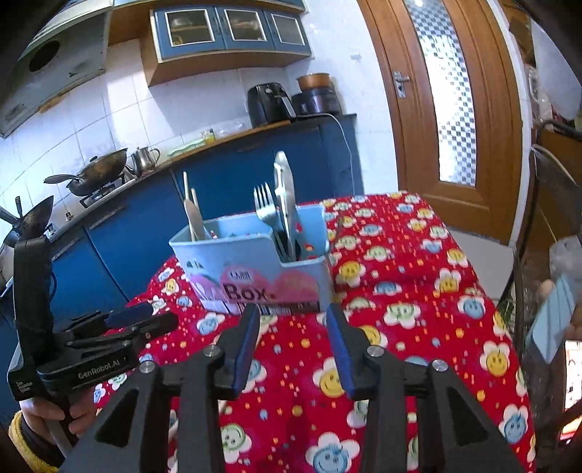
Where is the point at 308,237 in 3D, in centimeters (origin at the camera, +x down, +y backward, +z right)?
(-1.8, -27.0, 2.0)

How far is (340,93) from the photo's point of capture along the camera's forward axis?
1257 mm

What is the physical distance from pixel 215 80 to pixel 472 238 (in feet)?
6.420

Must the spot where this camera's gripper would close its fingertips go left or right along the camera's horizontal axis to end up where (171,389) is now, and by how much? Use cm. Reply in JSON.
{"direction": "left", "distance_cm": 4.5}

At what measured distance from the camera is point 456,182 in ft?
3.526

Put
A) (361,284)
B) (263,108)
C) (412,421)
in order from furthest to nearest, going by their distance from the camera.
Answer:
(263,108) → (361,284) → (412,421)

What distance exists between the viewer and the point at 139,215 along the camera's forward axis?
2.085 feet

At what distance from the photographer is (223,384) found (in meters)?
0.065

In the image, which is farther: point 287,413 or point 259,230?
point 259,230

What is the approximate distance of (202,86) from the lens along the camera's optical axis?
1.030 m

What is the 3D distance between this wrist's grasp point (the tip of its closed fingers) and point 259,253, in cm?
10.3

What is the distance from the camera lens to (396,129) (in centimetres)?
116.3

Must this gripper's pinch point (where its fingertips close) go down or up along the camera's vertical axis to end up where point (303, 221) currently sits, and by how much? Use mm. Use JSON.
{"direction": "up", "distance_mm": 73}

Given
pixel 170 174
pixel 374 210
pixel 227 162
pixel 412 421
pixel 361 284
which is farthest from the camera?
pixel 227 162

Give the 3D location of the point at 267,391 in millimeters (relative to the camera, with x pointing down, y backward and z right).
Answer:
(129, -178, -23)

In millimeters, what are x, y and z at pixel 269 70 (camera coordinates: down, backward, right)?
(-1400, -1291, -169)

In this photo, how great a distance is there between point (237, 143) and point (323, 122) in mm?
601

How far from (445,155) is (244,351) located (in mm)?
1498

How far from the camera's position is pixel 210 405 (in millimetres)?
52

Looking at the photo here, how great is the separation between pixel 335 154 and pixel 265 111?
50.5 cm

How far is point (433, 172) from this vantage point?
1.152m

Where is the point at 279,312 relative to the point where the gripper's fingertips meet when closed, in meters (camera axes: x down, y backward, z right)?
(0.036, -0.134, -0.015)

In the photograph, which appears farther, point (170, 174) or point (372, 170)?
point (372, 170)

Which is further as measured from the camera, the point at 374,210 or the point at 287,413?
the point at 374,210

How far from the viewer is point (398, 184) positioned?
1.378m

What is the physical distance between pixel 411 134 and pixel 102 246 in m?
1.673

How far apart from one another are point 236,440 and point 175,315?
12.6 cm
